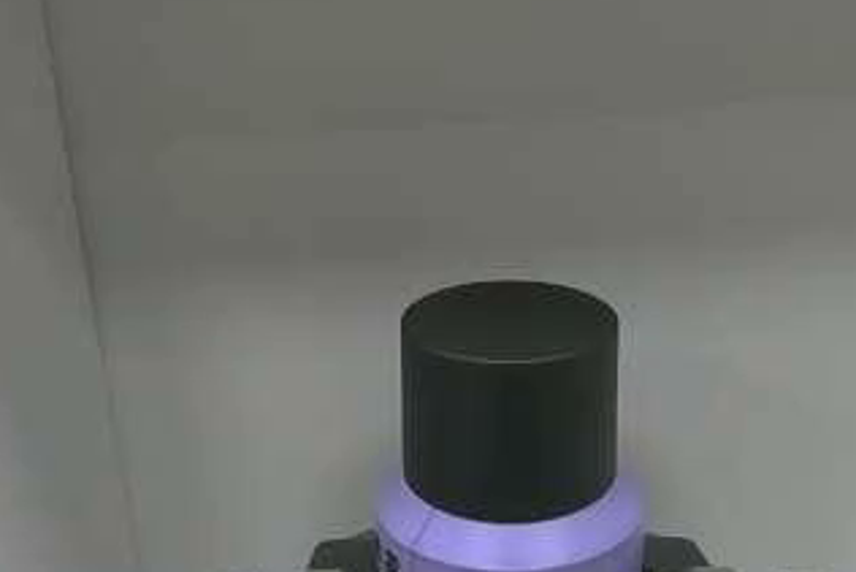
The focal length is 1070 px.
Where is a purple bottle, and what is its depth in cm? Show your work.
Location: (507, 521)
Edge pixels: (404, 468), (616, 468)
Size in pixels = 616 − 404 = 212 px
Real size ≈ 3.5 cm
Distance = focal length × real size / size in pixels = 1070 × 3.5 / 212 = 17.7 cm
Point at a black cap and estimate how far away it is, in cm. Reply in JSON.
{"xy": [507, 359], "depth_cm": 16.3}
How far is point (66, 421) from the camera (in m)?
0.211
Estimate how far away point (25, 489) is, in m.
0.189
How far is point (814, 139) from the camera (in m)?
0.219
